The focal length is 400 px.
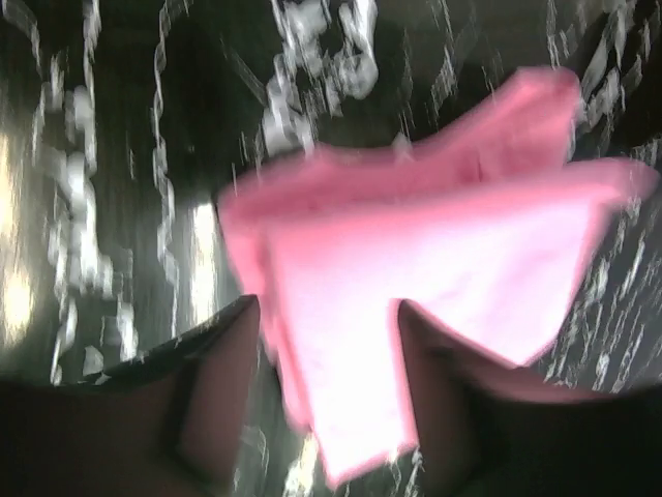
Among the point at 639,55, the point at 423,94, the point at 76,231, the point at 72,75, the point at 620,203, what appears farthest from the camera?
the point at 620,203

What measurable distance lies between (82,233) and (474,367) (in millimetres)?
184

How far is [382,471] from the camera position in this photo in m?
0.371

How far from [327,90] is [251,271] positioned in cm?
10.6

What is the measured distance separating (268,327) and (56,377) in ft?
0.373

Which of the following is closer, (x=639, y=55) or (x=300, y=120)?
(x=300, y=120)

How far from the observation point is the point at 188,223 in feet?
0.676

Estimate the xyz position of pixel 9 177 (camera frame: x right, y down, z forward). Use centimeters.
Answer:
(-13.6, -3.1, 16.7)

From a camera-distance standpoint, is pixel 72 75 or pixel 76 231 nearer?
pixel 72 75

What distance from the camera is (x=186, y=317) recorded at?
0.227 metres

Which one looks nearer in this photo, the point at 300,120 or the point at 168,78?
the point at 168,78

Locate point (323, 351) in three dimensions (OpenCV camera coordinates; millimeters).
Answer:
(-6, 65, 263)

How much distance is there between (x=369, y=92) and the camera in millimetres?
219

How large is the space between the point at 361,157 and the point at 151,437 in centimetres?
19.2

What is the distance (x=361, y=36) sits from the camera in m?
0.205

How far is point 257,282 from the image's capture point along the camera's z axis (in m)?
0.231

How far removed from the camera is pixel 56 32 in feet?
0.510

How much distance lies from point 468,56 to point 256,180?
14.5 centimetres

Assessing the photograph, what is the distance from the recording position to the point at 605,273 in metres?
0.397

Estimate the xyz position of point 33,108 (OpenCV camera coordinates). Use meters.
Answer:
(-0.121, -0.058, 0.162)

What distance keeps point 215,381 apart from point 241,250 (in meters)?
0.128

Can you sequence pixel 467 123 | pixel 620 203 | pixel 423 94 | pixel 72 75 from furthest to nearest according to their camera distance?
pixel 620 203, pixel 467 123, pixel 423 94, pixel 72 75

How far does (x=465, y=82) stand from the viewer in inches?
9.52
